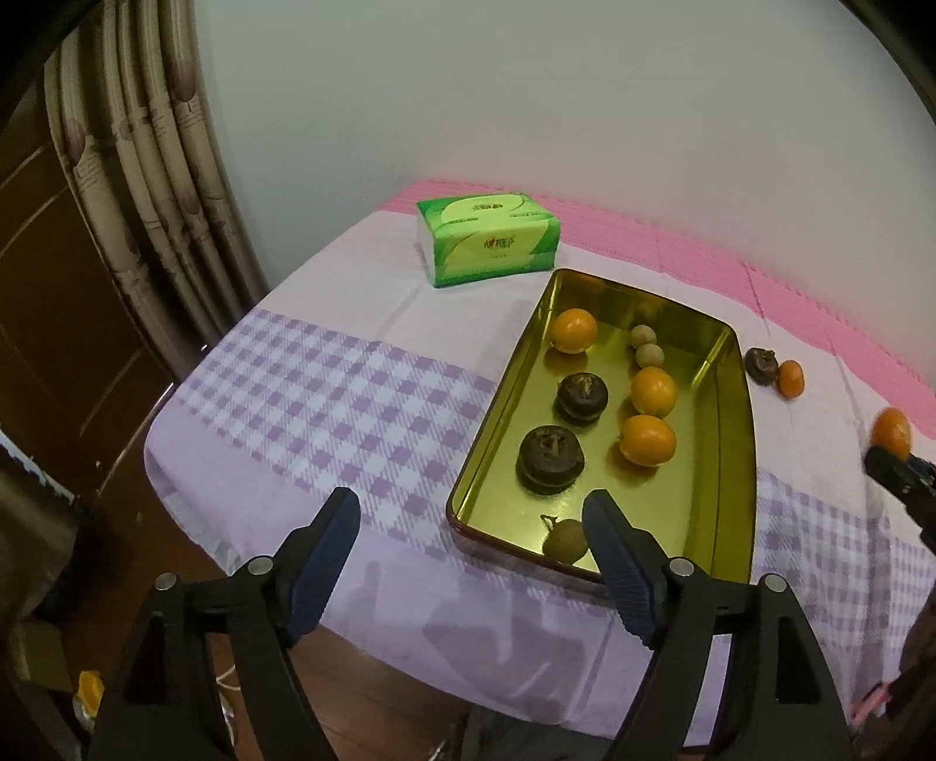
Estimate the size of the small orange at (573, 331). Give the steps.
Real span ≈ 3.5 cm
Opposite edges: (557, 315), (589, 347)
Span in the image = √((589 - 557)² + (347 - 315)²) = 45 px
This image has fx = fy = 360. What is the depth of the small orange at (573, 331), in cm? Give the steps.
Distance = focal length × real span / span in the image = 360 × 3.5 / 45 = 28.0 cm
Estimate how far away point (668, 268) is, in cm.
38.6
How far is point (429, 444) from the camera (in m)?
0.242
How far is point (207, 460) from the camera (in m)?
0.232
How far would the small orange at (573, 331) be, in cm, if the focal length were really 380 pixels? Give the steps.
Distance = focal length × real span / span in the image = 380 × 3.5 / 45 = 29.6 cm
